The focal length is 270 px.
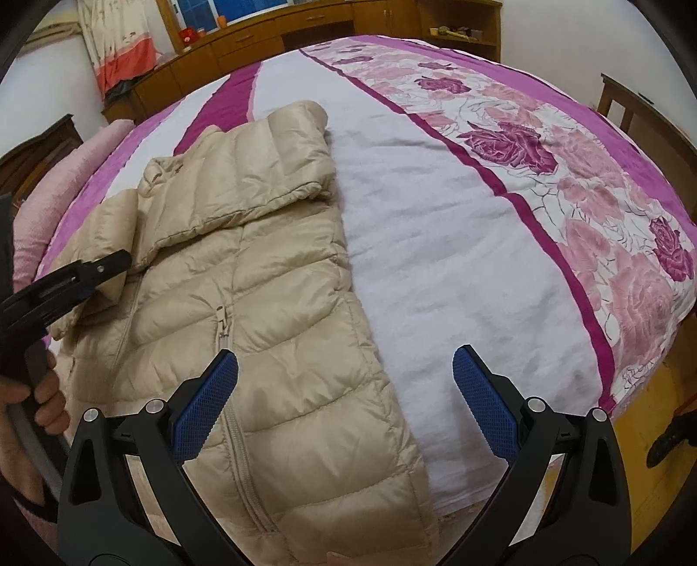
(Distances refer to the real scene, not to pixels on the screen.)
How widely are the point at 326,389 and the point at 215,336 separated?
0.282 feet

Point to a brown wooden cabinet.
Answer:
(305, 26)

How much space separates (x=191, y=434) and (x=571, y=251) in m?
0.24

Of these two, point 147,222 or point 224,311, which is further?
point 147,222

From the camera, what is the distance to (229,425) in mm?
116

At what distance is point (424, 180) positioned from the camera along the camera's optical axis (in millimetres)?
216

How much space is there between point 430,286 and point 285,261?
0.315ft

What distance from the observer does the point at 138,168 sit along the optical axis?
1.512ft

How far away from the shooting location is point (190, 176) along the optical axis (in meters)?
0.25

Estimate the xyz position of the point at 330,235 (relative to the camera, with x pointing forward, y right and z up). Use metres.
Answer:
(0.183, -0.010, 0.029)

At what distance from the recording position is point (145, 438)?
4.5cm

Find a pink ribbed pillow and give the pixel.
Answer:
(48, 204)

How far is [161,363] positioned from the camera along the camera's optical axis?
5.76 inches

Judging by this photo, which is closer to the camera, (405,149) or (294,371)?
(294,371)

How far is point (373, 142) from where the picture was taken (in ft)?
0.86

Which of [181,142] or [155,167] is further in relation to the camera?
[181,142]

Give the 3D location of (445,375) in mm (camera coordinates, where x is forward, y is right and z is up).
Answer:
(129, 54, -53)

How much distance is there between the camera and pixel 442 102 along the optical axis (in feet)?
0.99

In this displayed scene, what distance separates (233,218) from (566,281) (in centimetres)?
25.9
